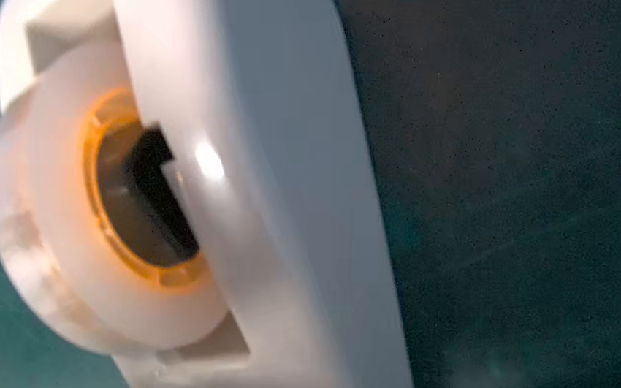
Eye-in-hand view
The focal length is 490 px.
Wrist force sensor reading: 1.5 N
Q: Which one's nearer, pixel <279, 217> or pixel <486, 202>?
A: pixel <279, 217>
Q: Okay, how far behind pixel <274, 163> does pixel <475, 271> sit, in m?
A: 0.028 metres
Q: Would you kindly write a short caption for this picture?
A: A tape dispenser on a dark green surface
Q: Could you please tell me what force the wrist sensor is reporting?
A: The wrist sensor is reporting a force of 1.5 N.
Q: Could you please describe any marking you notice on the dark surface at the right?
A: Faint, light streaks
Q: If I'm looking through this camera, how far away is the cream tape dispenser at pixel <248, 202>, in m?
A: 0.072 metres
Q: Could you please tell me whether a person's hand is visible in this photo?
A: No, none is visible.
